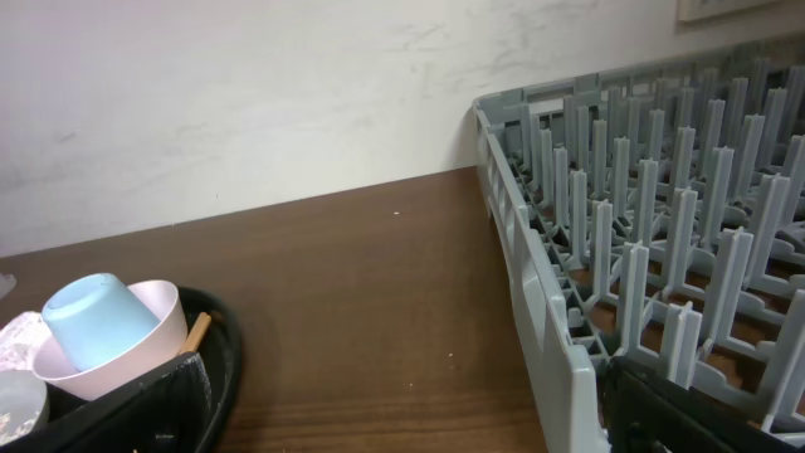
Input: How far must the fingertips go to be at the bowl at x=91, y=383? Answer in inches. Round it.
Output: 13 inches
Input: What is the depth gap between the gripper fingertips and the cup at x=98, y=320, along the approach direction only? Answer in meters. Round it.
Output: 0.19 meters
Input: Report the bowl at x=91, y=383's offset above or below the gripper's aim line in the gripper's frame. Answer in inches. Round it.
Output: 7 inches down
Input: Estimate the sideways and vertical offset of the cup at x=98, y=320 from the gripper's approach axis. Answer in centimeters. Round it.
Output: 24 centimeters to the left / 13 centimeters down
